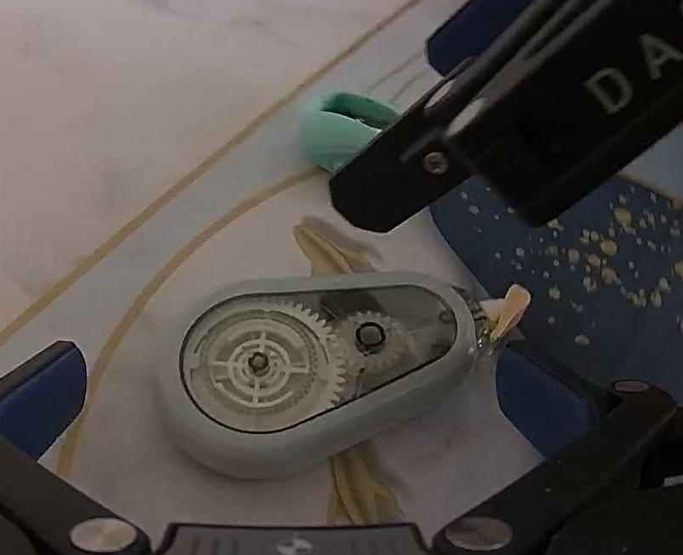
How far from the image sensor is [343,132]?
195mm

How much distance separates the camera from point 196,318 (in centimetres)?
15.7

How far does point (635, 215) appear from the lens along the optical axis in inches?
8.21

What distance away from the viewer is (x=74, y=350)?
0.13m

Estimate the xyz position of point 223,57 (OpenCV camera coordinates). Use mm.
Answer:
(-47, -88, 243)

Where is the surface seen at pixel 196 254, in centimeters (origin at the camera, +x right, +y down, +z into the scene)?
(-4.3, -0.6, 18.8)

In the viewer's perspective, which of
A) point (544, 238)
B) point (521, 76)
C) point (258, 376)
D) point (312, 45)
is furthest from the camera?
point (312, 45)

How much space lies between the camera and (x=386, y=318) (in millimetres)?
163

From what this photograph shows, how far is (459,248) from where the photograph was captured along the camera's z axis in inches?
7.70

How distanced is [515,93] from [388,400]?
0.276 ft

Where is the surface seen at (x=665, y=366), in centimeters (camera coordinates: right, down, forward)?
(9.7, 2.9, 17.5)

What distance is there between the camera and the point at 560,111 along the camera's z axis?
8.7cm

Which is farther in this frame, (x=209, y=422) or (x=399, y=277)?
(x=399, y=277)

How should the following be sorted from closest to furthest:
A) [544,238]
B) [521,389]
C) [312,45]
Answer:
[521,389]
[544,238]
[312,45]

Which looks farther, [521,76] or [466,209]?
[466,209]

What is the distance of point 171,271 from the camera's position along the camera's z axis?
183 millimetres

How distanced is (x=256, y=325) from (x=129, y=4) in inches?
7.36

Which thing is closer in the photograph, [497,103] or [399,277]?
[497,103]

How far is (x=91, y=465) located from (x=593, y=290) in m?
0.15

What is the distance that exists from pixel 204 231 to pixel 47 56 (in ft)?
0.40

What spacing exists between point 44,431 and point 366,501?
3.01 inches

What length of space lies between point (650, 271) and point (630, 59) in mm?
136

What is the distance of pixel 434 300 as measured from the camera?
0.17 metres
